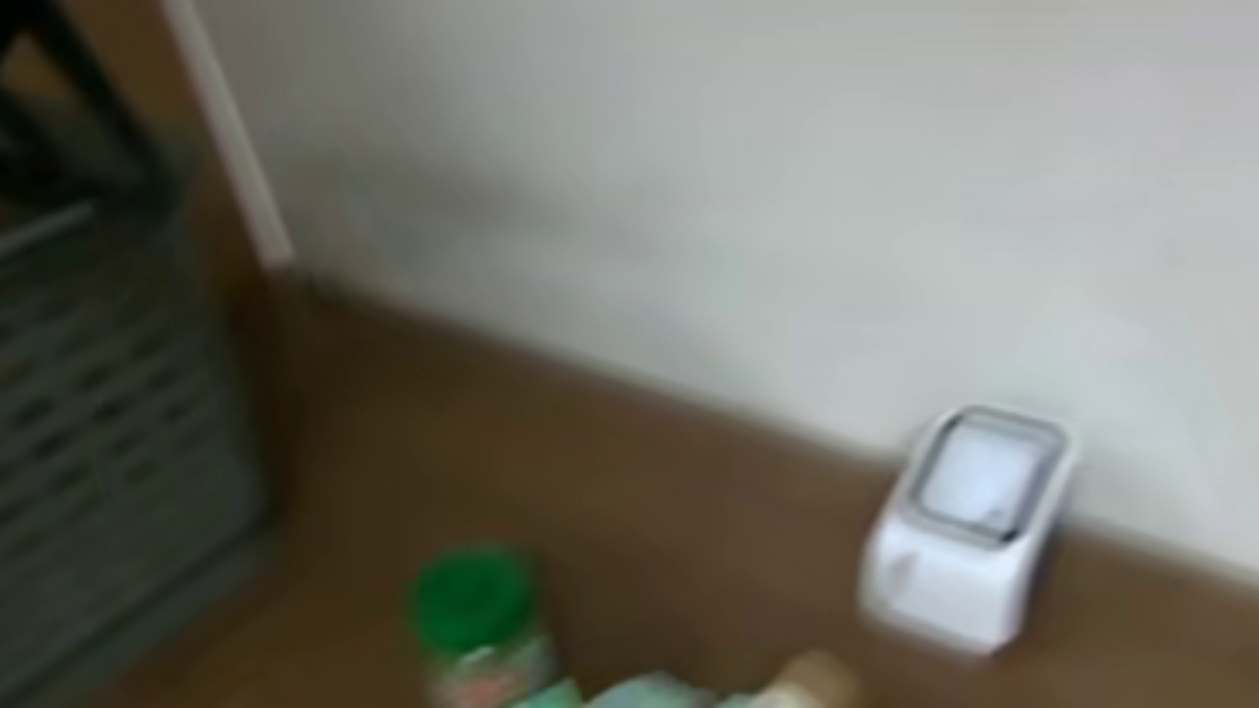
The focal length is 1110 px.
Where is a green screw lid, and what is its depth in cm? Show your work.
Position in the image: (478, 583)
Endpoints: (411, 620), (531, 580)
Span in pixels = sqrt((531 - 411)^2 + (620 - 580)^2) = 126 px
Physical span ≈ 6.6 cm
Distance = focal length * physical span / span in pixels = 1110 * 6.6 / 126 = 58.1 cm
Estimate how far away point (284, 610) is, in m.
0.72
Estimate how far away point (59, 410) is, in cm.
59.0
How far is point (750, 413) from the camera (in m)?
0.85
